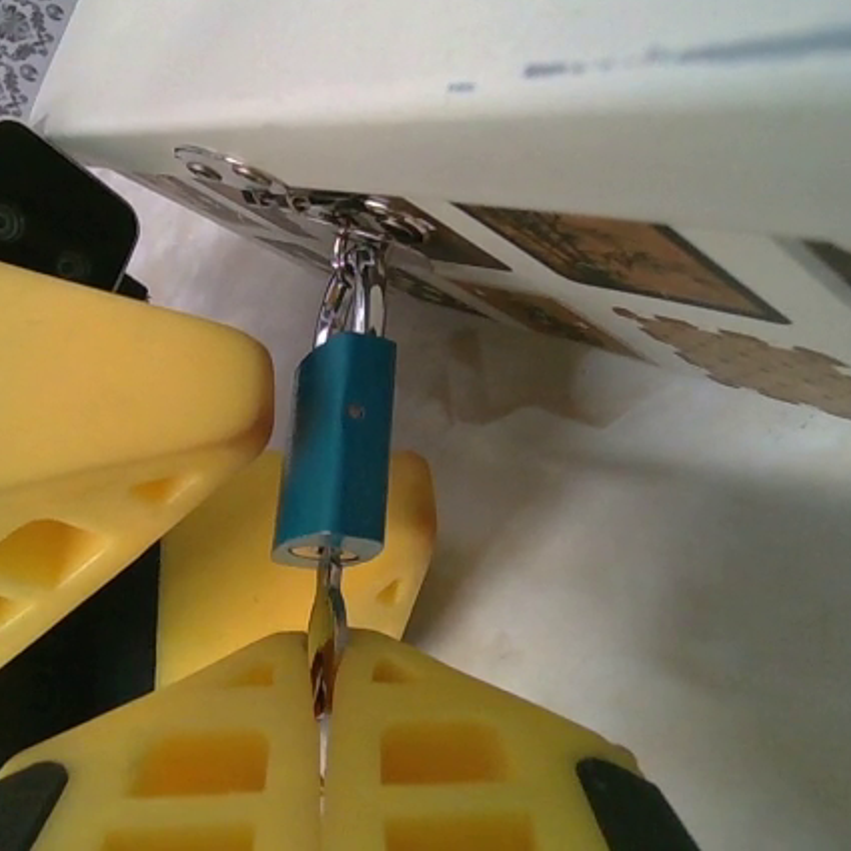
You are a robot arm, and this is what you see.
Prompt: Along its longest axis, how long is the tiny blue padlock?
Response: 2.5 cm.

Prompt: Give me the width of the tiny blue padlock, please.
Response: Looks like 1.1 cm.

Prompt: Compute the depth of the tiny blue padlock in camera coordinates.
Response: It's roughly 8.6 cm from the lens.

